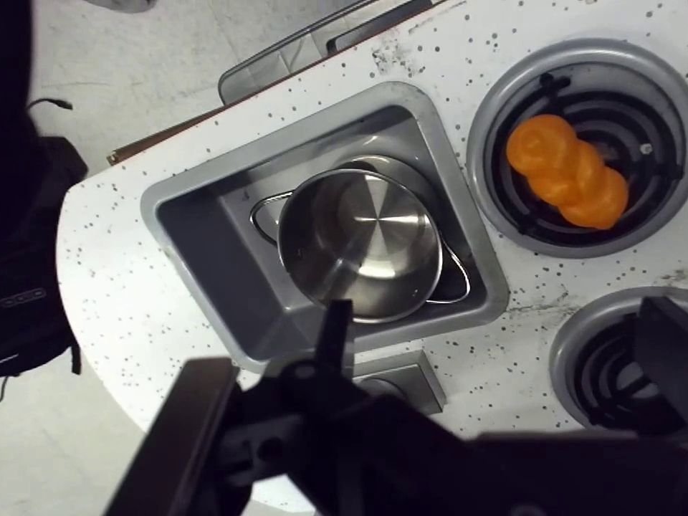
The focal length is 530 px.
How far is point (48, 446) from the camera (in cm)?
163.9
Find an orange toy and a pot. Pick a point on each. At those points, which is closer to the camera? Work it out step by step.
Orange toy: pixel (572, 181), depth ≈ 28.4 cm
Pot: pixel (362, 246), depth ≈ 42.4 cm
Comparison: 28.4 < 42.4
Answer: orange toy
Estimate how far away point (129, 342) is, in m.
0.494
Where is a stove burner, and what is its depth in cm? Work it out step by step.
Location: (613, 119)
Opposite edges: (495, 142), (672, 193)
Span in the image = √((672 - 495)² + (193 - 142)²) = 184 px
Actual span ≈ 10.3 cm
Distance from the camera = focal length × actual span / span in the image = 530 × 10.3 / 184 = 29.7 cm
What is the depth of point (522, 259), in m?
0.356
